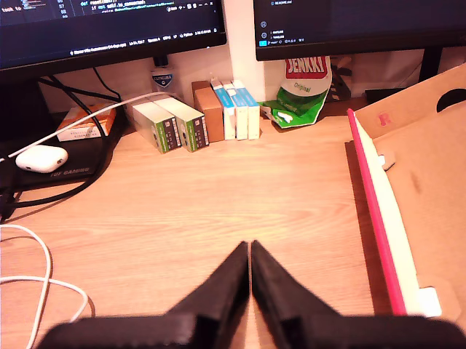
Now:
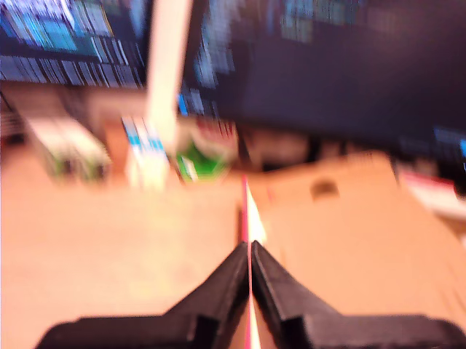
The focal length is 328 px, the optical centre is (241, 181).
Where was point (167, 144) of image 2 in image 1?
[258, 96]
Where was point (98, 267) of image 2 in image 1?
[208, 215]
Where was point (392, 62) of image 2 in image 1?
out of view
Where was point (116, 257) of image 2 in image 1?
[223, 205]
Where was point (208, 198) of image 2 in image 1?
[309, 141]
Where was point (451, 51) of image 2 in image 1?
out of view
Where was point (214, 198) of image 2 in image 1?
[316, 140]
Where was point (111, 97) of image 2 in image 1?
[195, 61]
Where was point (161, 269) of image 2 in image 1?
[269, 212]
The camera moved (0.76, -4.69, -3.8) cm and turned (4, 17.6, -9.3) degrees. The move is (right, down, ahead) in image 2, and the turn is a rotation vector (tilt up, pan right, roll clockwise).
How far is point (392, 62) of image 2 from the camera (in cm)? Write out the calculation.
In image 1: out of view, so can't triangulate
Depth by eye ≈ 49.6 cm
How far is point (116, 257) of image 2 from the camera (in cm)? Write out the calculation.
In image 1: (223, 205)
Lens distortion: small
Corrected for the turn = (223, 205) rotated by (-4, -17.6, 9.3) degrees = (111, 219)
Parallax in y = 219 - 257 = -38 px
Pixels from centre = 219 - 181 = 38 px
Depth = (focal length × move down - pixels from centre × move ahead) / parallax = (328 × (-4.69) - 38 × (-3.8)) / (-38) = (-1538.32 - (-144.4)) / (-38) = -1393.92 / (-38) = 36.7 cm
